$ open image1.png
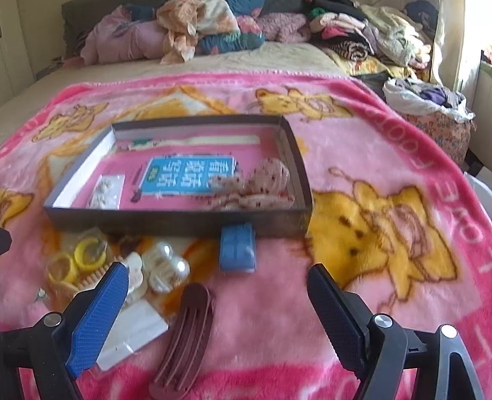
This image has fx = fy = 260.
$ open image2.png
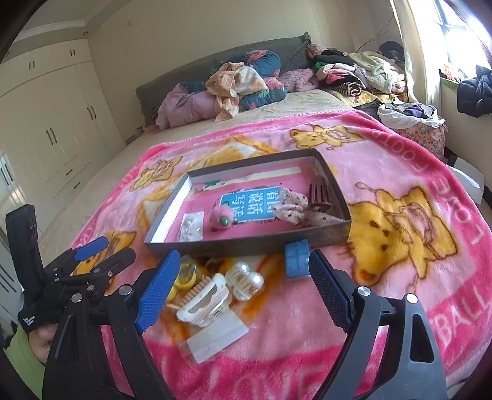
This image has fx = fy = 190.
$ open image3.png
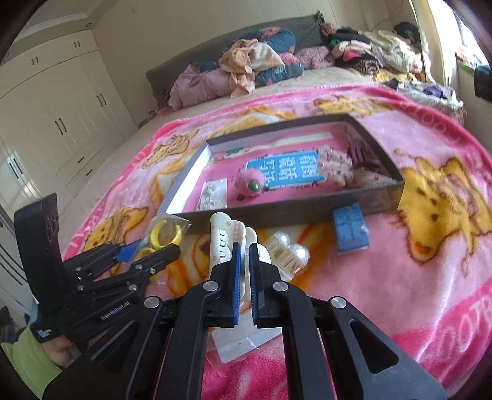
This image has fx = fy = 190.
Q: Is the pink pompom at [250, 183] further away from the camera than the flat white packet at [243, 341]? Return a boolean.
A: True
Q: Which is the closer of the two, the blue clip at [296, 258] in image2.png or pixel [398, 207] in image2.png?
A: The blue clip at [296, 258] in image2.png
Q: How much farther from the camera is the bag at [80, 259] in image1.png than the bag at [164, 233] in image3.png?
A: 38 mm
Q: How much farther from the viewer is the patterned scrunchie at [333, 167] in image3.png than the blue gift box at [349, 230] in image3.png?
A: About 30 mm
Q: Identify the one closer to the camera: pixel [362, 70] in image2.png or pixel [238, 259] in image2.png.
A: Pixel [238, 259] in image2.png
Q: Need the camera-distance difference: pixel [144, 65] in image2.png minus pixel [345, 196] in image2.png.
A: About 1499 mm
